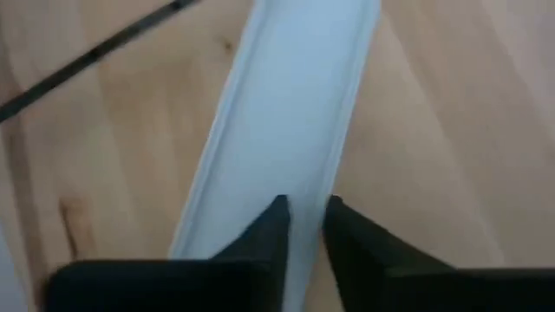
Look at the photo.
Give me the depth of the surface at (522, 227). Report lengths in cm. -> ~9.3 centimeters
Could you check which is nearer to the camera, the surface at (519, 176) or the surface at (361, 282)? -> the surface at (361, 282)
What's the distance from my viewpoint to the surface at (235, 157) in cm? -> ~9.8 centimeters
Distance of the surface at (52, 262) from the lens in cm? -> ~9.0 centimeters
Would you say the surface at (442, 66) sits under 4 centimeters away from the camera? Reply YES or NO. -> NO
